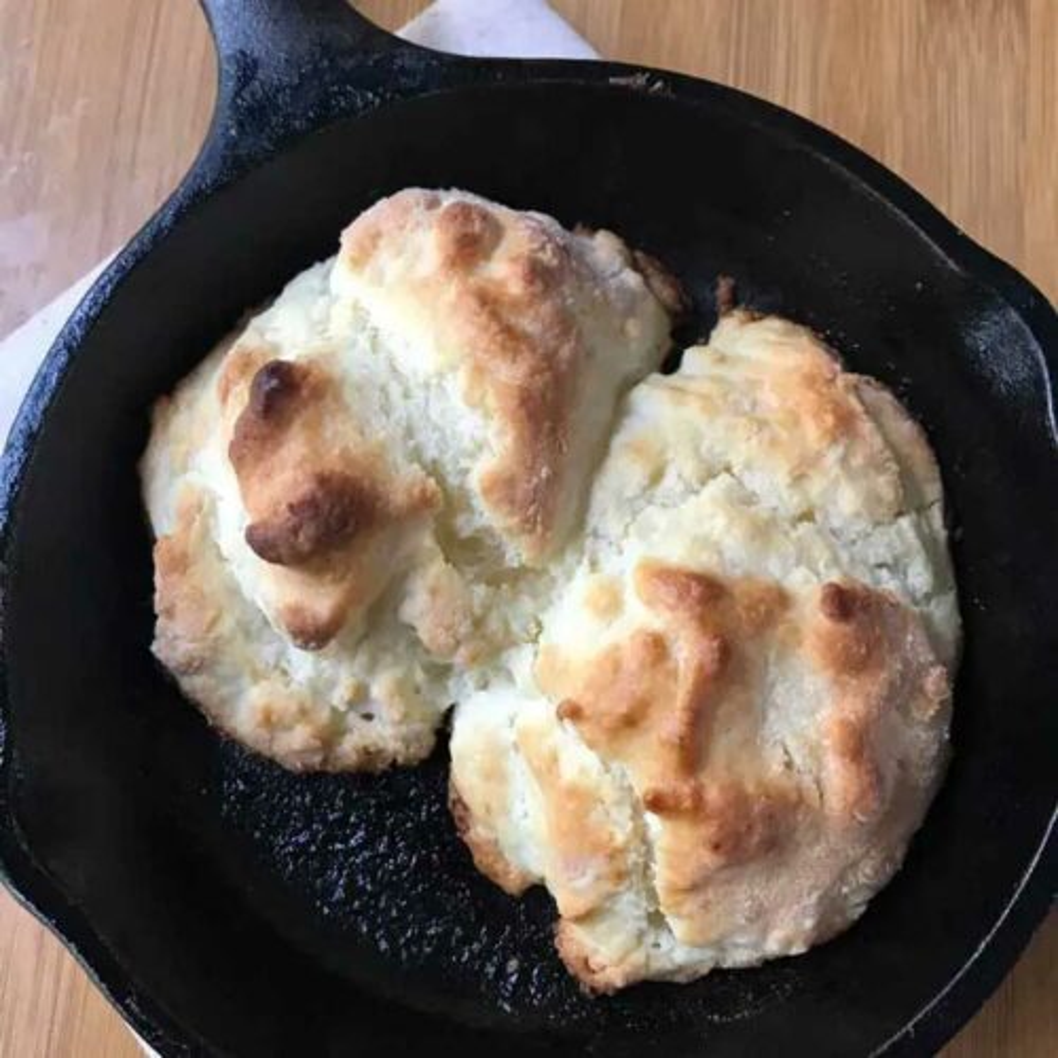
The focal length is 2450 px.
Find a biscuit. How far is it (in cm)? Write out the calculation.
Location: (724, 673)
Endpoints: (623, 984), (832, 356)
Size in the image = sqrt((832 - 623)^2 + (984 - 356)^2) = 662 px
Actual size: about 10.8 cm
Depth = focal length * actual size / size in the image = 2450 * 10.8 / 662 = 40.0 cm
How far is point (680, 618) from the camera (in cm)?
38.9
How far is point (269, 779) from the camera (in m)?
0.43
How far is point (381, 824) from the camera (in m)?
0.43
